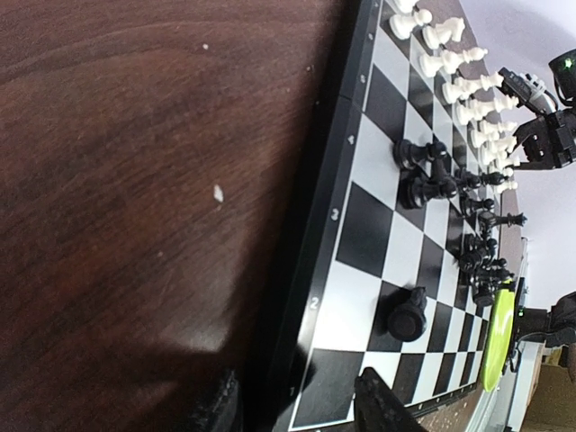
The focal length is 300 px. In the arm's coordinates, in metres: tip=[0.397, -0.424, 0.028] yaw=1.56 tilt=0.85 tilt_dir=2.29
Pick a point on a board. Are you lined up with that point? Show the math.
Board: pixel (366, 249)
Spot straight below the gripper: (299, 382)
Offset right in the image ~ 0.034 m
Offset up in the image ~ 0.045 m
Image right, in the arm's axes = (cos(yaw), sin(yaw)) = (cos(1.56), sin(1.56)) = (0.011, 1.000)
Image up, in the arm's axes = (-sin(yaw), cos(yaw)) = (-1.000, 0.011)
Move = offset right * image right + offset up * image up = 0.034 * (0.011, 1.000) + 0.045 * (-1.000, 0.011) = (-0.045, 0.034) m
Target = tip + move = (0.397, -0.424) + (-0.045, 0.034) = (0.352, -0.390) m
Length of the move = sqrt((-0.045)**2 + 0.034**2) = 0.056 m
Lined up (within 0.02 m)? 0.056 >= 0.02, so no
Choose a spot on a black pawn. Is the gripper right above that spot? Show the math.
Black pawn: pixel (409, 155)
Spot straight below the gripper: (299, 382)
Offset right in the image ~ 0.063 m
Offset up in the image ~ 0.091 m
Image right, in the arm's axes = (cos(yaw), sin(yaw)) = (cos(1.56), sin(1.56)) = (0.011, 1.000)
Image up, in the arm's axes = (-sin(yaw), cos(yaw)) = (-1.000, 0.011)
Move = offset right * image right + offset up * image up = 0.063 * (0.011, 1.000) + 0.091 * (-1.000, 0.011) = (-0.090, 0.064) m
Target = tip + move = (0.397, -0.424) + (-0.090, 0.064) = (0.307, -0.360) m
Length of the move = sqrt((-0.090)**2 + 0.064**2) = 0.110 m
Lined up (within 0.02 m)? 0.110 >= 0.02, so no
